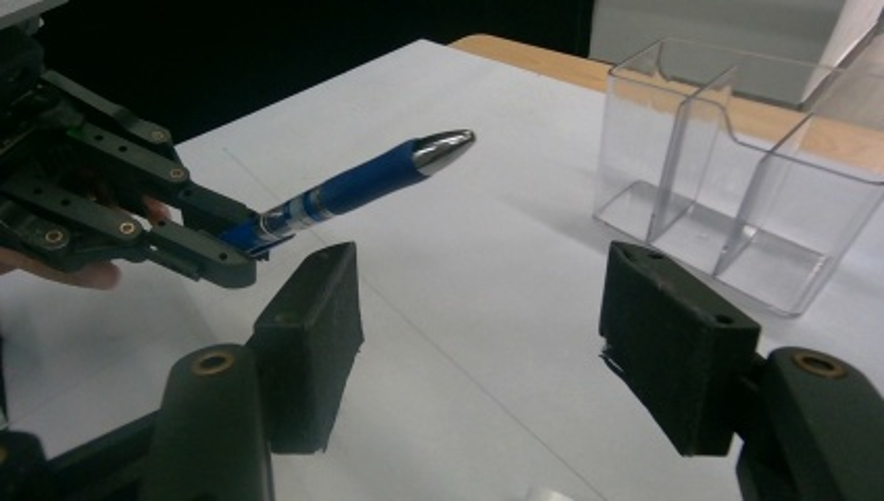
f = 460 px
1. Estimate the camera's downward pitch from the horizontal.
About 43 deg
